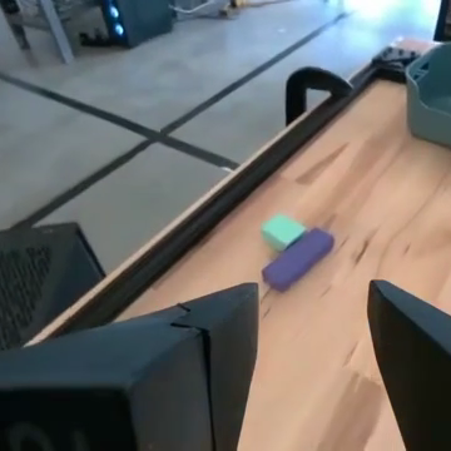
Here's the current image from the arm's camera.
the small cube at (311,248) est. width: 29mm.
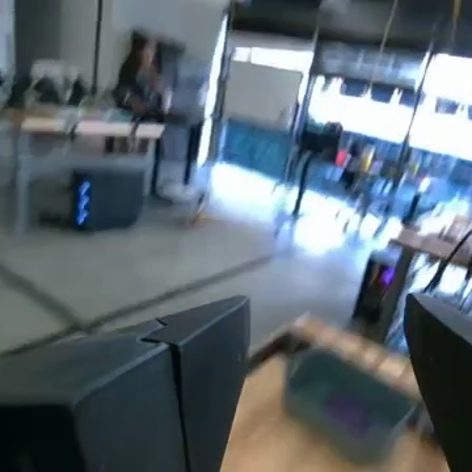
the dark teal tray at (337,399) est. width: 196mm.
